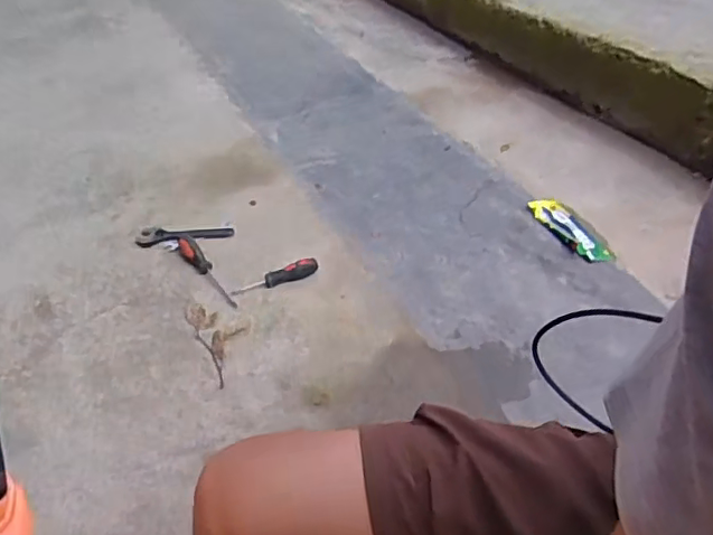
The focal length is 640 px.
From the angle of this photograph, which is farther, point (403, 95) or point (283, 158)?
point (403, 95)

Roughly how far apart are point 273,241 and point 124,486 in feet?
1.992

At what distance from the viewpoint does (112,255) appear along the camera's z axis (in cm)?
133.3

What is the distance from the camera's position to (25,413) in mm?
1018

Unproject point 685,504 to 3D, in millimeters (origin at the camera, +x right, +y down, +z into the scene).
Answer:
(129, 93, 252)

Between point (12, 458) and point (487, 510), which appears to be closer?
point (487, 510)

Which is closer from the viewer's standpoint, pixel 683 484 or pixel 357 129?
pixel 683 484

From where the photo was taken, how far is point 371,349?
1.124m

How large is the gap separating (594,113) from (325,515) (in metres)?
1.524

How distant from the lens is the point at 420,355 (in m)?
1.126

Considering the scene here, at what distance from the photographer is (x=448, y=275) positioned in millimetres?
1291

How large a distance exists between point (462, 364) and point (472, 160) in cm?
65.9

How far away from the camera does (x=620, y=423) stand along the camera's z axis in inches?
12.75

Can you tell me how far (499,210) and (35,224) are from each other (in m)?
1.011

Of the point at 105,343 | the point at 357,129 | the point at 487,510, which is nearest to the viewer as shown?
the point at 487,510

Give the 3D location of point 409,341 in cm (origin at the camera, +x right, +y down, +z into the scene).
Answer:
(9.4, 13.3, 114.8)

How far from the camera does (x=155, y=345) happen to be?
1144 mm

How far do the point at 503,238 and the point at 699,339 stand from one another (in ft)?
3.732

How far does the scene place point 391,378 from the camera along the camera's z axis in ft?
3.568

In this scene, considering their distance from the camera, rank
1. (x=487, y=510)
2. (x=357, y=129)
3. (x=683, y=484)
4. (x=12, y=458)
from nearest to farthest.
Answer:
(x=683, y=484) < (x=487, y=510) < (x=12, y=458) < (x=357, y=129)

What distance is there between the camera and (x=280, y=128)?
1.770 metres

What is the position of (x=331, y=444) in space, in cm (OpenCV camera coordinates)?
(-1.8, 13.3, 48.0)

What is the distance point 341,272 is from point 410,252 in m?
0.157
